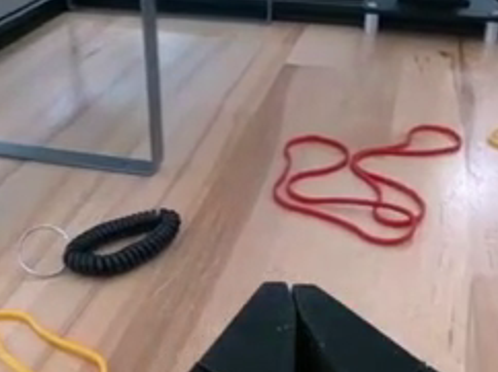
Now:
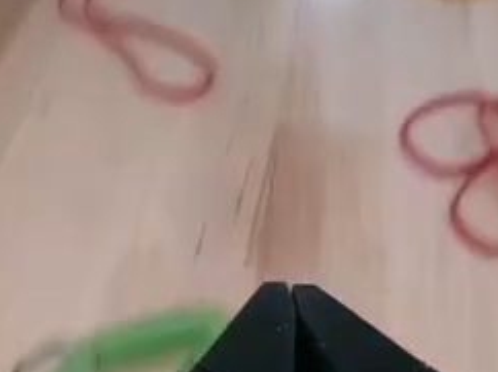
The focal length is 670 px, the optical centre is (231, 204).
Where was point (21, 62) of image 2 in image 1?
[253, 242]
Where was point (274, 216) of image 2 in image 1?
[484, 345]
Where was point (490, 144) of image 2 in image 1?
out of view
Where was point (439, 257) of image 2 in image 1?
out of view
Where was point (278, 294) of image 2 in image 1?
on the gripper
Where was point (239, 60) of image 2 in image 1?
[428, 229]
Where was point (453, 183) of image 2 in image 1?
out of view
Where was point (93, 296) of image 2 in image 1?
out of view
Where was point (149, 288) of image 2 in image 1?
out of view
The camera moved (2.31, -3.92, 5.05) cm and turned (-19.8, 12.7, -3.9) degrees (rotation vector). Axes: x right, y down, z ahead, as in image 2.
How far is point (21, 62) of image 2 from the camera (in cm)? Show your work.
In image 1: (253, 242)
Lens distortion: small
Without the rotation = (253, 242) rotated by (19.8, -12.7, 3.9) degrees = (105, -1)
Shift in x = 105 - 21 = 84 px
Pixels from centre = 105 - 231 = -126 px
Depth = (focal length * move right - pixels from centre * move ahead) / shift = (670 * 2.31 - (-126) * 5.05) / 84 = (1547.7 - (-636.3)) / 84 = 2184 / 84 = 26.0 cm
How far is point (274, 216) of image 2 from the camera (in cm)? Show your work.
In image 1: (484, 345)
Lens distortion: small
Without the rotation = (484, 345) rotated by (19.8, -12.7, 3.9) degrees = (320, 120)
Shift in y = 120 - 216 = -96 px
Pixels from centre = 120 - 204 = -84 px
Depth = (focal length * move down - pixels from centre * move ahead) / shift = (670 * (-3.92) - (-84) * 5.05) / (-96) = (-2626.4 - (-424.2)) / (-96) = -2202.2 / (-96) = 22.9 cm
